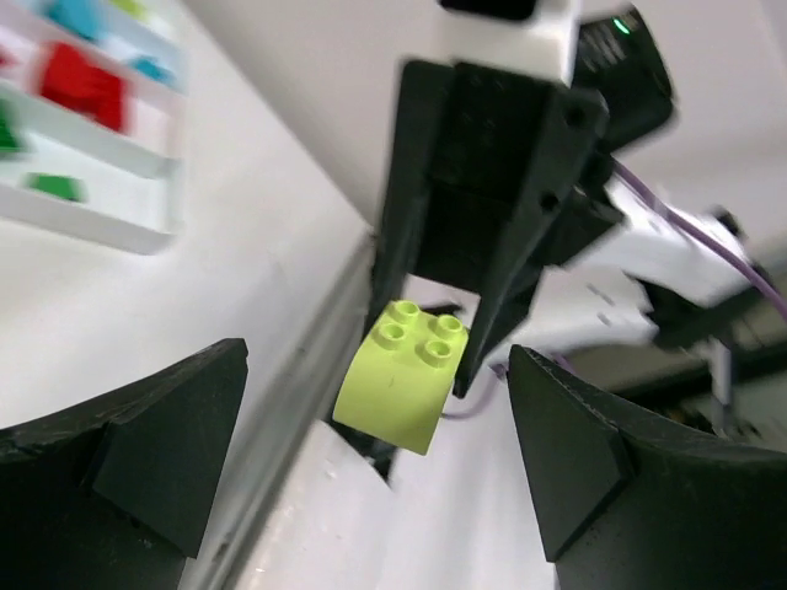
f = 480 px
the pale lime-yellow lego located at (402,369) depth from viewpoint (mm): 157
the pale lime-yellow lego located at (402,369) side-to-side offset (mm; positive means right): 9
